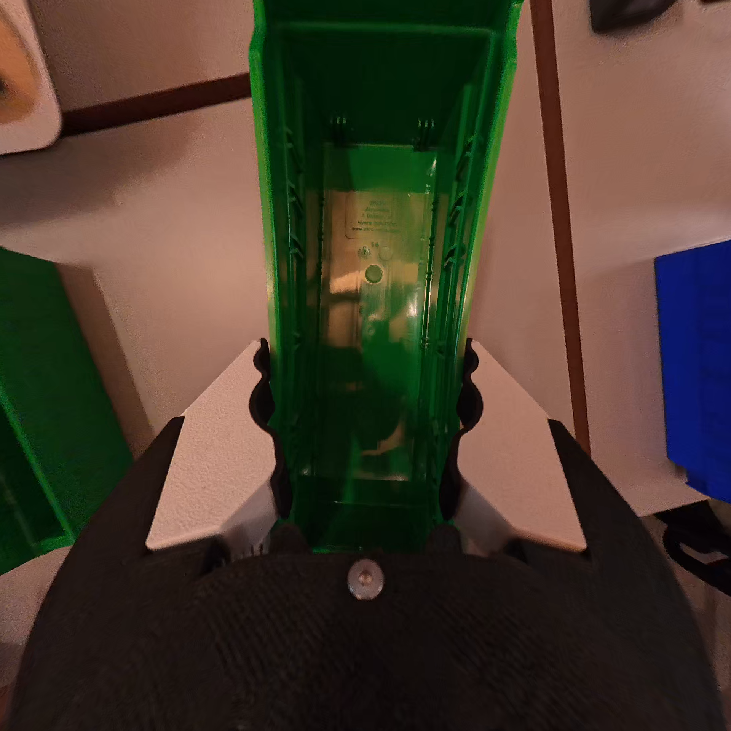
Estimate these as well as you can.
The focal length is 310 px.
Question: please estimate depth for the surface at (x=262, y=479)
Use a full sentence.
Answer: Relative to the camera, the surface at (x=262, y=479) sits at a depth of 6.9cm.

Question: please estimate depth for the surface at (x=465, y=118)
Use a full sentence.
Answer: Relative to the camera, the surface at (x=465, y=118) sits at a depth of 15.5cm.

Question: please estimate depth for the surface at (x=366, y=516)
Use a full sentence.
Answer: Relative to the camera, the surface at (x=366, y=516) sits at a depth of 22.5cm.

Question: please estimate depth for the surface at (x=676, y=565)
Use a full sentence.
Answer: Relative to the camera, the surface at (x=676, y=565) sits at a depth of 136.5cm.

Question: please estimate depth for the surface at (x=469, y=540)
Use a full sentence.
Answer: Relative to the camera, the surface at (x=469, y=540) sits at a depth of 7.1cm.

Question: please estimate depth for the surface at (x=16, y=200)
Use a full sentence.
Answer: Relative to the camera, the surface at (x=16, y=200) sits at a depth of 29.7cm.

